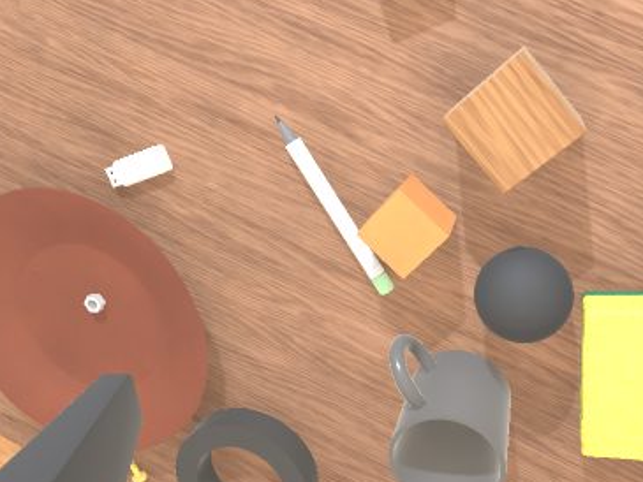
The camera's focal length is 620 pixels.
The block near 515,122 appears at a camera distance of 0.306 m.
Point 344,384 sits 0.451 m from the camera.
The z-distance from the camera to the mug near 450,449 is 0.415 m.
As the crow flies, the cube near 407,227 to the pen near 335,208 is 0.059 m.
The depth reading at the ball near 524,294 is 0.329 m.
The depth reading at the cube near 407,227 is 0.354 m.
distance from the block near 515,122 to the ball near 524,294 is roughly 0.092 m
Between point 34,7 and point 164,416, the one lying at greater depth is point 164,416.
